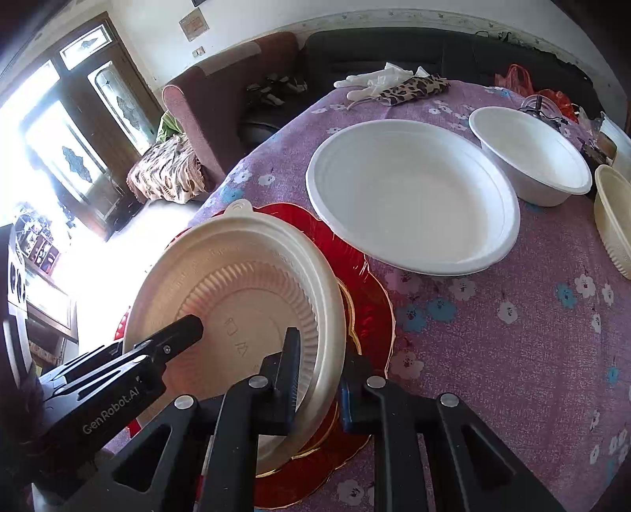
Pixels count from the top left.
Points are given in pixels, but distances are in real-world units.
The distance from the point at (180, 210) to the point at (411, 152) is 1983 millimeters.
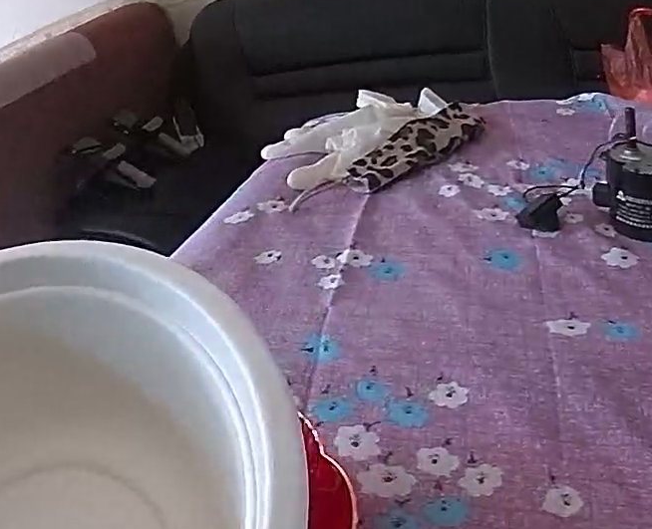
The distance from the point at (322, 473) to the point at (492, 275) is 224 millimeters.
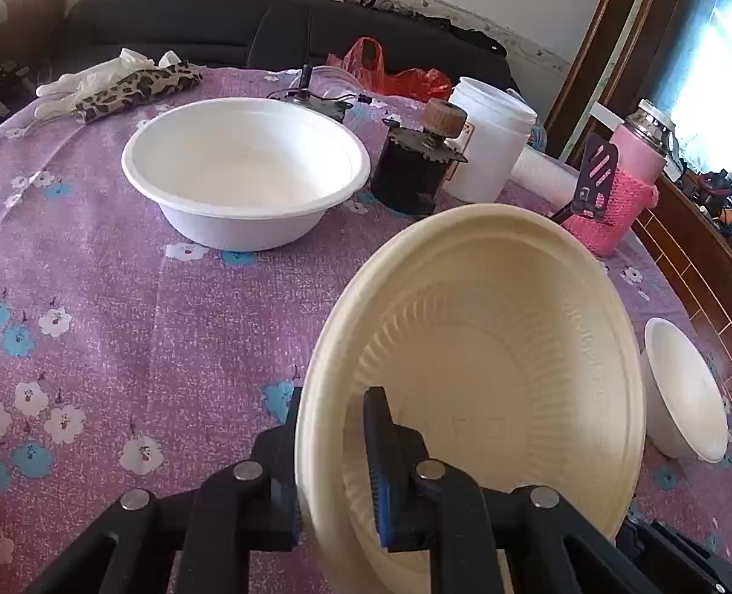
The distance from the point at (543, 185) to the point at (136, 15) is 1441 millimeters.
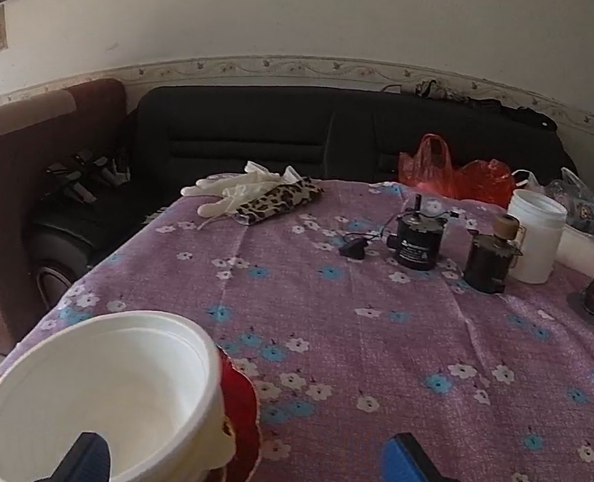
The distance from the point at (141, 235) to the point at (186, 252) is 91 millimeters.
